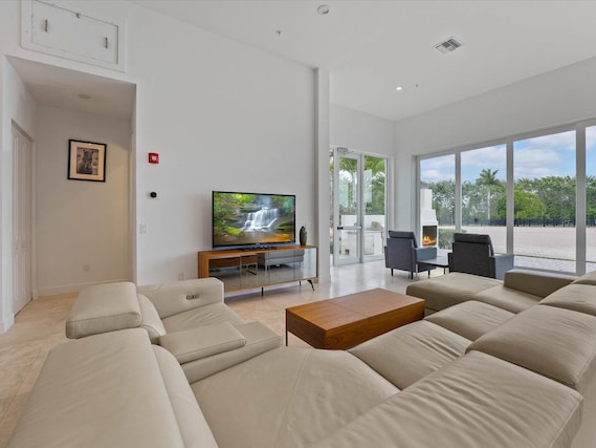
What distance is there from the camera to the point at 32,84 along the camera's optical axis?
11.4ft

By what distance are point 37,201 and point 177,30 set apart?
302 cm

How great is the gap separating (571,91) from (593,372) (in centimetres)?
544

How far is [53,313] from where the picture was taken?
344 centimetres

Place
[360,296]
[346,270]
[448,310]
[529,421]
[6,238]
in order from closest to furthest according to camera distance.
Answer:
[529,421]
[448,310]
[360,296]
[6,238]
[346,270]

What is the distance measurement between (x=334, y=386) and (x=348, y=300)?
4.47ft

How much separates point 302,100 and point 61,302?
4.49 metres

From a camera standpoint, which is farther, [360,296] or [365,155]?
[365,155]

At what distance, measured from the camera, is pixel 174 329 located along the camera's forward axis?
1.77m

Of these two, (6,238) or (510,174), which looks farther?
(510,174)

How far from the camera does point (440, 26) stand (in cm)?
355

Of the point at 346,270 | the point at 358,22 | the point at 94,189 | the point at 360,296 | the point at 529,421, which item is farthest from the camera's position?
the point at 346,270

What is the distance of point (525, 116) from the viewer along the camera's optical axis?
4.79 m

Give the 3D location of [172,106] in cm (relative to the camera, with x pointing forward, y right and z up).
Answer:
(366, -158, 149)

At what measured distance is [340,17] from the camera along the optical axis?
3496 millimetres

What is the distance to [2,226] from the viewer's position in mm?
2882

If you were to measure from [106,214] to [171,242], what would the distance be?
1669 millimetres

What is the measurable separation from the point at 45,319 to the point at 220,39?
404 cm

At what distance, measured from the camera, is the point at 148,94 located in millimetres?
3517

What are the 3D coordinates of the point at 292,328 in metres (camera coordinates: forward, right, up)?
(2.15, -0.03, -0.80)

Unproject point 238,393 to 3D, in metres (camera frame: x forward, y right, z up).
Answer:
(1.08, -0.22, -0.64)

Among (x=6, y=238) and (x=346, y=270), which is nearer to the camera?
(x=6, y=238)

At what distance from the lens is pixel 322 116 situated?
4.78m
